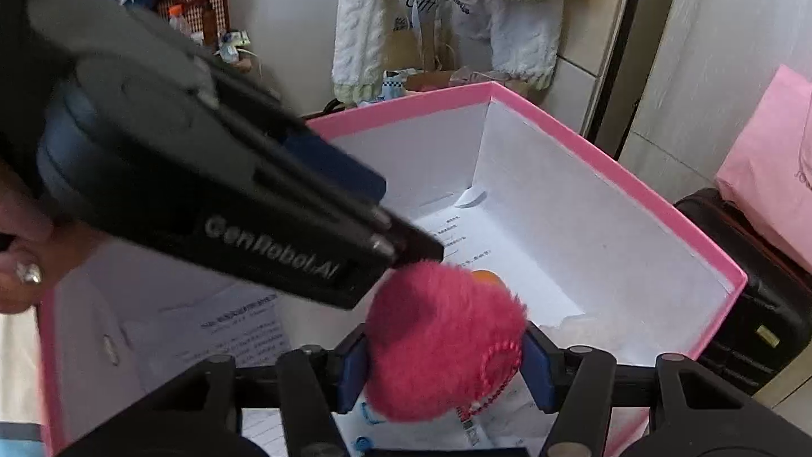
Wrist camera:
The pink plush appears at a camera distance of 12.3 centimeters.
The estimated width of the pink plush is 4.9 centimeters.
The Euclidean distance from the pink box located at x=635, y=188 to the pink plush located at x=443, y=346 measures 14.9 centimeters.
